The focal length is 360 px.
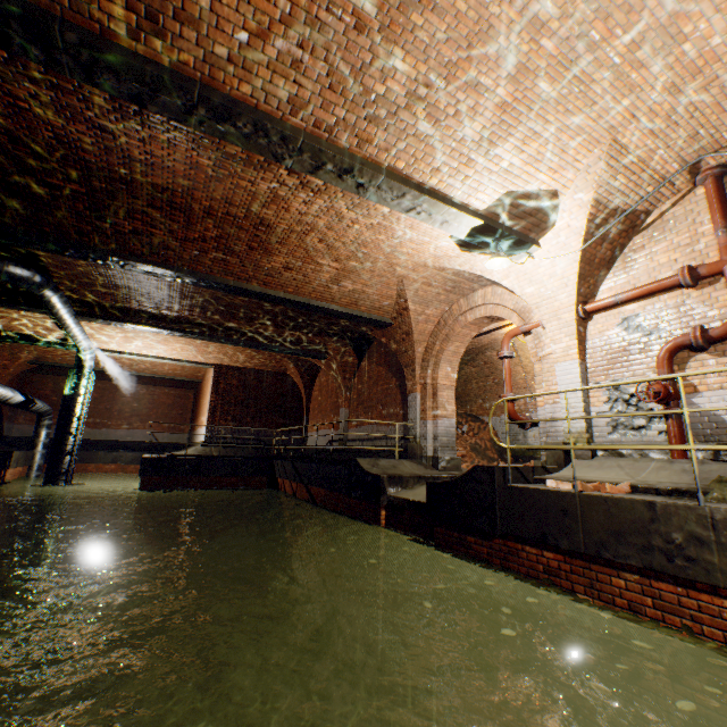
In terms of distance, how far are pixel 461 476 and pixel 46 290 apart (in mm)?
10945

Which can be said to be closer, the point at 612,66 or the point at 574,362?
the point at 612,66

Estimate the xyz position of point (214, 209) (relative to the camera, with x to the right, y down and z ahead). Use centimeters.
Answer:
(-283, -292, 689)

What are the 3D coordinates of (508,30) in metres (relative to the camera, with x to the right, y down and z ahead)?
(1.53, -3.52, 3.84)

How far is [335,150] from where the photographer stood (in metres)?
4.94

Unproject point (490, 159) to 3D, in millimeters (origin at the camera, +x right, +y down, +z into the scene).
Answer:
(1852, -2982, 5316)

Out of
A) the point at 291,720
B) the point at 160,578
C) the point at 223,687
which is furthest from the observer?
the point at 160,578

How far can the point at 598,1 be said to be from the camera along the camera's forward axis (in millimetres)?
3572

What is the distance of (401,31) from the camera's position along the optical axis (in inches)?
152

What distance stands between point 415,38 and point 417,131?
104 centimetres

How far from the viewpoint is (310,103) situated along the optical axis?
445cm

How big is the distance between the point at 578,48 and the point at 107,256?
878 centimetres

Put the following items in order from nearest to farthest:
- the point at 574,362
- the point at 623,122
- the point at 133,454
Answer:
1. the point at 623,122
2. the point at 574,362
3. the point at 133,454

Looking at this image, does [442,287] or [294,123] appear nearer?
[294,123]

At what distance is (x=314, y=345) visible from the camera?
14.7 meters

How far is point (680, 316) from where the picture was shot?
5.77m

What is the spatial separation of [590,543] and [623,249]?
528 centimetres

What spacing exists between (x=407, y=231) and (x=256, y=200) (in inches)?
112

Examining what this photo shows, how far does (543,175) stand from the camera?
5625 millimetres

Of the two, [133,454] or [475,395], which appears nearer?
[475,395]

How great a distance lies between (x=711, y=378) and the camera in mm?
5328

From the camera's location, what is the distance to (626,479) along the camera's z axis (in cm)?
520

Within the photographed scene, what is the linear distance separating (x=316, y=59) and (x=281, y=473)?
13645 millimetres
